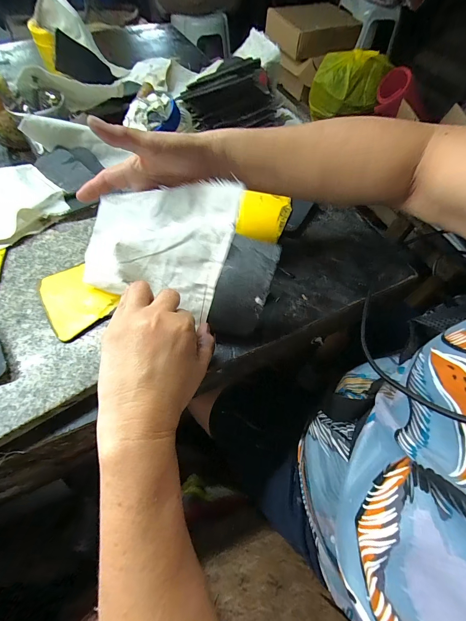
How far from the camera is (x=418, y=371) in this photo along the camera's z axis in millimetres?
243

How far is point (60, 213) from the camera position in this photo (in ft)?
1.22

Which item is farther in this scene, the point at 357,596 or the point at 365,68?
the point at 365,68

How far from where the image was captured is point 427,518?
175mm

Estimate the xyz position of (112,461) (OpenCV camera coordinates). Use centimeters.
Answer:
(-7.9, 9.9, 18.4)

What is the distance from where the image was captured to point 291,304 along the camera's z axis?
13.42 inches

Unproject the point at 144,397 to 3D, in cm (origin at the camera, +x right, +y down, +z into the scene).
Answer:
(-6.3, 6.2, 20.1)

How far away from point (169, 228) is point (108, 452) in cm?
21.0

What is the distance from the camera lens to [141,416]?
0.643 feet

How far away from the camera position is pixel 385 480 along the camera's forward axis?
0.21 meters

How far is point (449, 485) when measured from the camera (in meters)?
0.16

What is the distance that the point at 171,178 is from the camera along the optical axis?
0.30m

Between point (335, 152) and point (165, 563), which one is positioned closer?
point (165, 563)

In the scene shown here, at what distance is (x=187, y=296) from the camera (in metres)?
0.30

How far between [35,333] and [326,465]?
362 mm

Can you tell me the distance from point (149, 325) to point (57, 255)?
22.1 cm

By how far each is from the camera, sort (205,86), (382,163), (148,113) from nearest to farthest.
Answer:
(382,163) → (148,113) → (205,86)

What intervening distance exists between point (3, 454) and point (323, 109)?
3.842 feet

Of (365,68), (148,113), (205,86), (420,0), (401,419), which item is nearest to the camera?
(401,419)

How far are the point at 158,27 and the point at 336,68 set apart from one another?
1.722 ft

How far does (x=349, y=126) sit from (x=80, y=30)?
24.93 inches

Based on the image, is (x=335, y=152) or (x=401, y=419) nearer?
(x=401, y=419)

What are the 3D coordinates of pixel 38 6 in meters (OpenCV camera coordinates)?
(-0.350, -0.548, 0.504)
